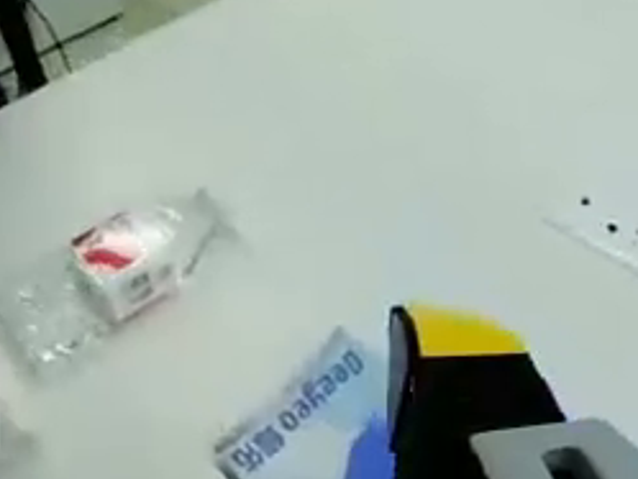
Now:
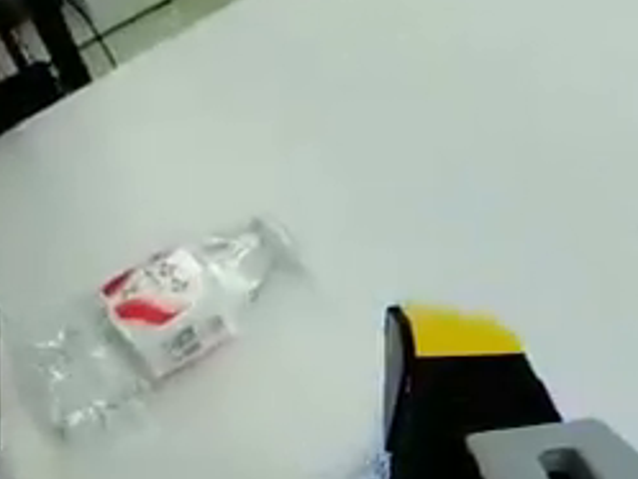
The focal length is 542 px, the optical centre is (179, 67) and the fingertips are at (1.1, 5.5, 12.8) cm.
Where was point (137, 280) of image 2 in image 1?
[99, 234]
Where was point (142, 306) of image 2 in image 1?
[105, 253]
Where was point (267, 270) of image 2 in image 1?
[208, 233]
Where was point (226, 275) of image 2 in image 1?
[175, 234]
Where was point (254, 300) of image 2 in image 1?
[198, 258]
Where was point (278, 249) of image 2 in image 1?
[217, 217]
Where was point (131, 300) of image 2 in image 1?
[96, 249]
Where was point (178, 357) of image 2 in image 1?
[134, 299]
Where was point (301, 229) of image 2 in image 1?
[238, 200]
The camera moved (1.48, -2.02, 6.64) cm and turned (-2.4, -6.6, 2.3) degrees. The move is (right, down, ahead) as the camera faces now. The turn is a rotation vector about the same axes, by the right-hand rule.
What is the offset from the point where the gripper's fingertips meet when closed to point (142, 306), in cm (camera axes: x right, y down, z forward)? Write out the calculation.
In image 1: (105, 253)
Lens distortion: too large to triangulate
Estimated depth ≈ 24.8 cm
Right of the camera ≈ -1.8 cm
Down from the camera ≈ 11.8 cm
From the fingertips = (right, down, depth) - fingertips = (-1.8, 11.8, 24.8) - (1.1, 5.5, 12.8) = (-2.9, 6.3, 12.0) cm
If I closed now, would that point be between the fingertips? no
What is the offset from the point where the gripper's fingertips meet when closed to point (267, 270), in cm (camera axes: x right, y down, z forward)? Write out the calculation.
In image 1: (208, 233)
Lens distortion: too large to triangulate
Estimated depth ≈ 28.5 cm
Right of the camera ≈ 4.9 cm
Down from the camera ≈ 11.3 cm
From the fingertips = (right, down, depth) - fingertips = (4.9, 11.3, 28.5) - (1.1, 5.5, 12.8) = (3.8, 5.8, 15.7) cm
If I closed now, would that point be between the fingertips? no
